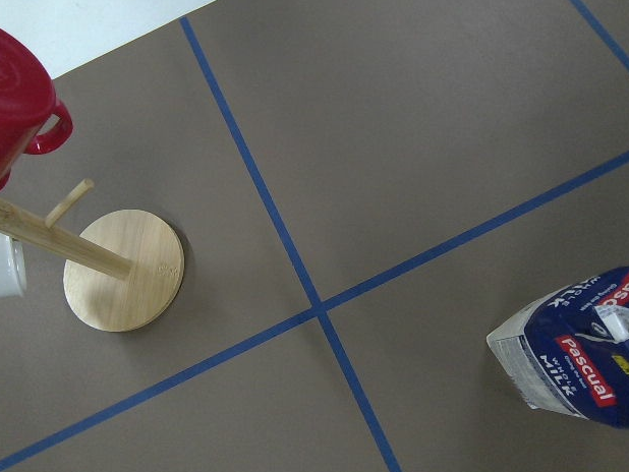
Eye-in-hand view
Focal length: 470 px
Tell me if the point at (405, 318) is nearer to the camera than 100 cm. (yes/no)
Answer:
Yes.
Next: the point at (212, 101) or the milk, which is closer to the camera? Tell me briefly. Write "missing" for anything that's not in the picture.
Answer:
It looks like the milk is nearer.
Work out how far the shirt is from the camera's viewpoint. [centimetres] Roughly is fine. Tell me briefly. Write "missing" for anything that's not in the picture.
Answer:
missing
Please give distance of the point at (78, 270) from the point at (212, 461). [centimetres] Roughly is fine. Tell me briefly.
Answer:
Somewhere around 23 cm.
